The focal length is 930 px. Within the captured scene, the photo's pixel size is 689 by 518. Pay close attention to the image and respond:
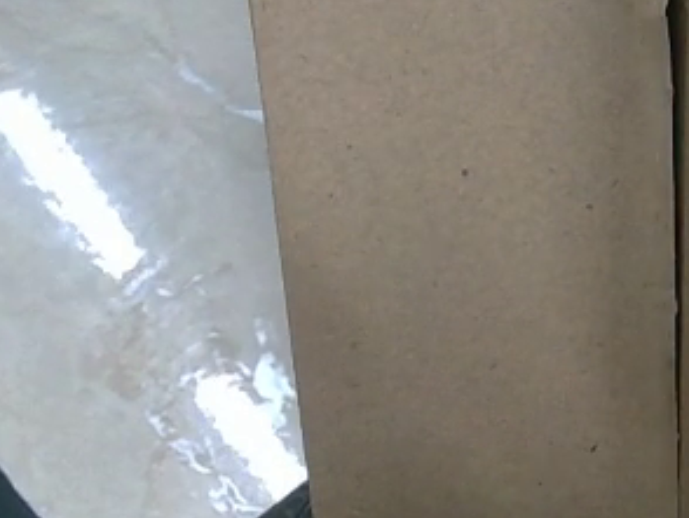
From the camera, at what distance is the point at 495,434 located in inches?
4.58

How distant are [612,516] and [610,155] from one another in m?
0.046

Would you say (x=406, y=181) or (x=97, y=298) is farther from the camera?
(x=97, y=298)

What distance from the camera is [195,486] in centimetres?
26.0

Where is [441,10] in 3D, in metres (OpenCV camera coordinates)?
(0.012, -0.029, 0.112)

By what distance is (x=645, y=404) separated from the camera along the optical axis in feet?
0.364

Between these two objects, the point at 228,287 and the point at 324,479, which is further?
the point at 228,287

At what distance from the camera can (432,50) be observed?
0.113 meters

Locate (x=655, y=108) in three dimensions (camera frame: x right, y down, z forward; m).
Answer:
(0.036, -0.018, 0.107)

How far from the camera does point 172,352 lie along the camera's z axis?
0.857ft

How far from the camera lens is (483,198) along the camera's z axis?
0.113 metres

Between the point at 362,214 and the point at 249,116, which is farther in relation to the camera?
the point at 249,116

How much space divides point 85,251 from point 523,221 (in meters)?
0.176

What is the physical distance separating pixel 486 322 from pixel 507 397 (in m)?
0.010

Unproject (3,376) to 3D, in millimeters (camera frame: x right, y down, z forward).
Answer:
(-90, 32, 265)

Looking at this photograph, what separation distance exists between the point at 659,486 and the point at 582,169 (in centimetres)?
4.1

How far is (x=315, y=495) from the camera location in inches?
4.89

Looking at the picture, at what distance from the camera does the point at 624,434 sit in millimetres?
112

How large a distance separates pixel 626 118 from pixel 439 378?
3.9 centimetres

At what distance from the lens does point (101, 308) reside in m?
0.263

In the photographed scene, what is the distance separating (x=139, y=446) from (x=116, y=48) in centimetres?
10.6
